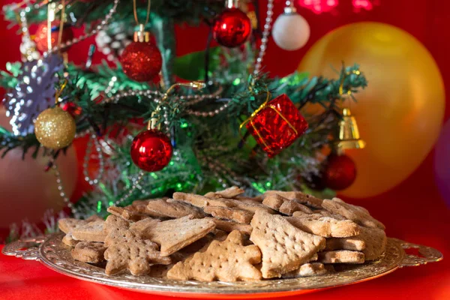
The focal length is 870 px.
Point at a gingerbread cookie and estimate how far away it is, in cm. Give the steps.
Location: (221, 262)
Endpoints: (167, 273), (260, 255)
Size in the image = √((260 − 167)² + (273 − 255)²) = 95 px
Physical size ≈ 8.0 cm
Distance = focal length × physical size / size in the image = 870 × 8.0 / 95 = 73.3 cm
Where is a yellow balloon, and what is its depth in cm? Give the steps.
Location: (385, 99)
Endpoints: (366, 22), (403, 178)
Size in the image = √((403 − 366)² + (178 − 22)²) = 160 px
Physical size ≈ 21.3 cm
Distance = focal length × physical size / size in the image = 870 × 21.3 / 160 = 115.8 cm
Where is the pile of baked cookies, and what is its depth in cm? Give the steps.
Location: (227, 236)
Endpoints: (63, 238), (385, 234)
Size in the image = √((385 − 63)² + (238 − 234)²) = 322 px
Physical size ≈ 28.3 cm
Distance = focal length × physical size / size in the image = 870 × 28.3 / 322 = 76.5 cm
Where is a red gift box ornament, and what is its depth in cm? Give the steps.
Location: (276, 124)
Endpoints: (256, 139), (297, 109)
Size in the image = √((297 − 256)² + (139 − 109)²) = 51 px
Physical size ≈ 5.4 cm
Distance = focal length × physical size / size in the image = 870 × 5.4 / 51 = 92.1 cm
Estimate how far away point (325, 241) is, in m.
0.75
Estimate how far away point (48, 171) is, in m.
1.12
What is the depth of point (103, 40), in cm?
117.4
